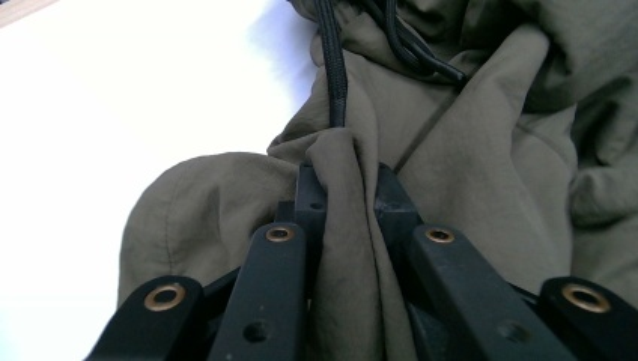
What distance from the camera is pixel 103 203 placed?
171 millimetres

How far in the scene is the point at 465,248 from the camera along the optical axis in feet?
0.221

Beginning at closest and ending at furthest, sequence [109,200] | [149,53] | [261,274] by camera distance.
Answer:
[261,274] → [109,200] → [149,53]

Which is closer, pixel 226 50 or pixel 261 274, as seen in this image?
pixel 261 274

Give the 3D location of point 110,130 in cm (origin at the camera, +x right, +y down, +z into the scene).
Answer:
(-12.6, -3.0, 19.7)

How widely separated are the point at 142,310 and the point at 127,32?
0.267 meters

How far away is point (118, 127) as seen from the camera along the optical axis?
19.8cm

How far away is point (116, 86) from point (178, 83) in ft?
0.142

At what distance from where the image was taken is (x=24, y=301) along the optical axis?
14.7 cm

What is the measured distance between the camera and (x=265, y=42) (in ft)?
0.771

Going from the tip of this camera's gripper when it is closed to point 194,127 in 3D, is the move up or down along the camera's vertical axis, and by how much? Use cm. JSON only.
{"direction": "up", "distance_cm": 3.8}

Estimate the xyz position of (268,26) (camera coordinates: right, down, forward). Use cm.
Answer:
(-3.7, -11.6, 24.5)

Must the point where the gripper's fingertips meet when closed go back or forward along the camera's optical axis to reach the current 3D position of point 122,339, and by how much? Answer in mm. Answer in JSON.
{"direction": "back", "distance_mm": 63}

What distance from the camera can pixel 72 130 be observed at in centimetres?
19.9

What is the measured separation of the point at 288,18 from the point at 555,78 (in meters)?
0.185

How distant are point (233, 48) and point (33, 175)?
0.145 meters

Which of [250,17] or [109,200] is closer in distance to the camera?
[109,200]

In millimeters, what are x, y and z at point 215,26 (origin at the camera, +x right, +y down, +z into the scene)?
(-78, -118, 248)

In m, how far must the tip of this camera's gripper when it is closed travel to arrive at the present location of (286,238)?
0.044

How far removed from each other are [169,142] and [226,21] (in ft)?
0.388

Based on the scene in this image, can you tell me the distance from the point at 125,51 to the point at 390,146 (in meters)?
0.208

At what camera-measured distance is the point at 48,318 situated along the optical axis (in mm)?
143

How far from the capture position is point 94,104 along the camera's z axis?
21.0 cm

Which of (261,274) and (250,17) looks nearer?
(261,274)

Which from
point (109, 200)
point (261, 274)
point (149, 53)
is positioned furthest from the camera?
point (149, 53)

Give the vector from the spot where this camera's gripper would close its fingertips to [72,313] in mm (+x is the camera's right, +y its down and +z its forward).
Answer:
(-120, 53, 32)

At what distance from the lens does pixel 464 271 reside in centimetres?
6.0
